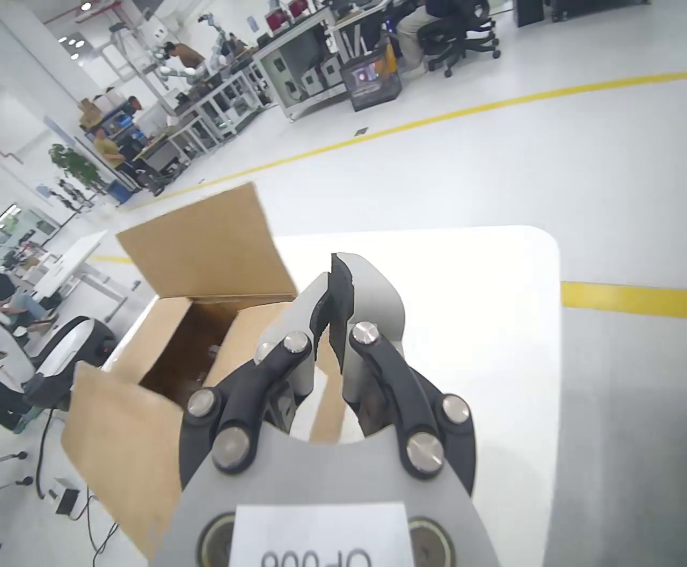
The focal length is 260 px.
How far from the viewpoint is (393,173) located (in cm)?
174.6

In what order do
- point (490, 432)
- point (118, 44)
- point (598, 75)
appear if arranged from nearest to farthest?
point (490, 432)
point (598, 75)
point (118, 44)

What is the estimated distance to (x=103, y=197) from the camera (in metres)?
4.793

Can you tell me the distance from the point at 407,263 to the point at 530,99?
1964mm

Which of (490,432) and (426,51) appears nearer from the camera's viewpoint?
(490,432)

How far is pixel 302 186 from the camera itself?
7.318 ft

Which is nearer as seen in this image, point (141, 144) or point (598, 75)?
point (598, 75)

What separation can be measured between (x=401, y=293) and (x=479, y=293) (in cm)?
10.9

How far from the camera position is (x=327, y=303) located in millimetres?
108

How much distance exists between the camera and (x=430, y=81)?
7.950 ft

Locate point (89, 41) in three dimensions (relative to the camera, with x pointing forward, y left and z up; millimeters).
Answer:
(4342, 4769, 4457)

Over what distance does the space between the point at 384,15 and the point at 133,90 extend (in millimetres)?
4740

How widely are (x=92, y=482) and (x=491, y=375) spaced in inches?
17.53

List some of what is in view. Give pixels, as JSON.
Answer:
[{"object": "box", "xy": [176, 332]}]

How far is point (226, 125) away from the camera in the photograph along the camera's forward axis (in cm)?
451.7

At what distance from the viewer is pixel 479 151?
4.869ft

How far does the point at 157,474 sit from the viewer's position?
0.656ft

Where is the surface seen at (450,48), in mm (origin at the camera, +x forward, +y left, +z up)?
(2324, -1109, 2140)
